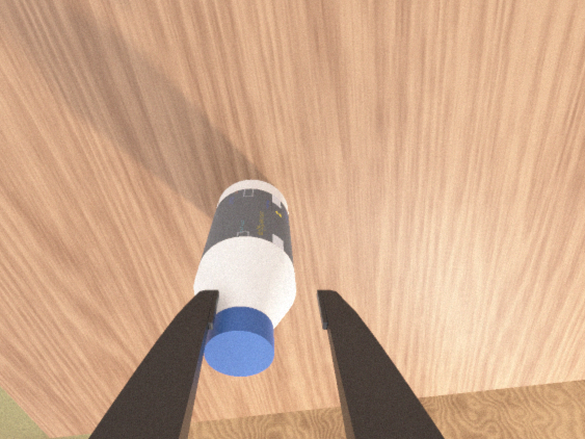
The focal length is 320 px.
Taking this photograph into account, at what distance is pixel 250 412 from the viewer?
1.253 feet

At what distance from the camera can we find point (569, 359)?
0.360 meters

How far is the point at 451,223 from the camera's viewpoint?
10.20 inches

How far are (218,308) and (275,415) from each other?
22.59 inches

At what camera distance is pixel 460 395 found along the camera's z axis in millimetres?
612

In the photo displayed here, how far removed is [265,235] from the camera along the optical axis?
0.562ft

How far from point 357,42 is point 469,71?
7.3 cm

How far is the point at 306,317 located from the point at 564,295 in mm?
237

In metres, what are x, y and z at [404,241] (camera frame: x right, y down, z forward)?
(0.090, 0.017, 0.266)

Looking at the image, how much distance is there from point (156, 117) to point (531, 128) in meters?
0.253

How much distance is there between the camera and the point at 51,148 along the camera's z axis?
0.674 ft

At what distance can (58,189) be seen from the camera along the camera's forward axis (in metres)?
0.221

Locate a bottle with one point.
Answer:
[247, 277]

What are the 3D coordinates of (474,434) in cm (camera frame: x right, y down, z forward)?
(29.5, 34.9, 56.0)

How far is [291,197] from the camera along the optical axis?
238 millimetres
